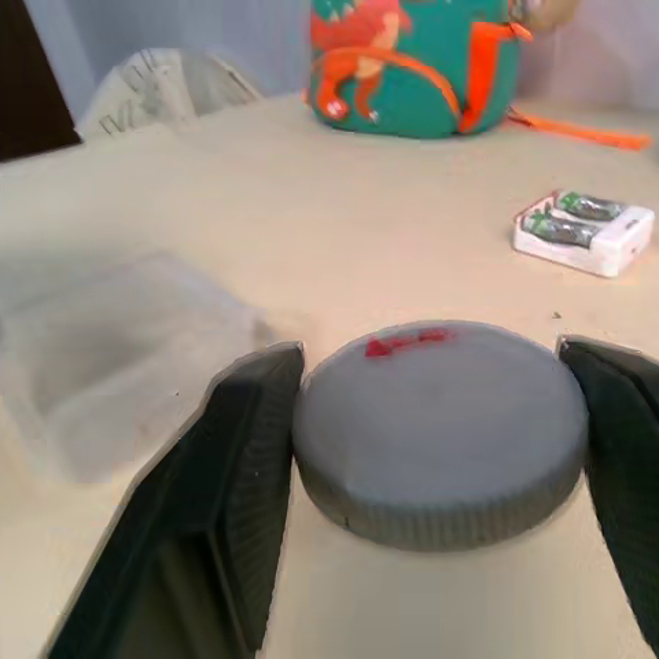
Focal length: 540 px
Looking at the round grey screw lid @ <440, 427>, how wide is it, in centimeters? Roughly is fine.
4 cm.
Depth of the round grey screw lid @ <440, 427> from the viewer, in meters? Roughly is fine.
0.08 m.
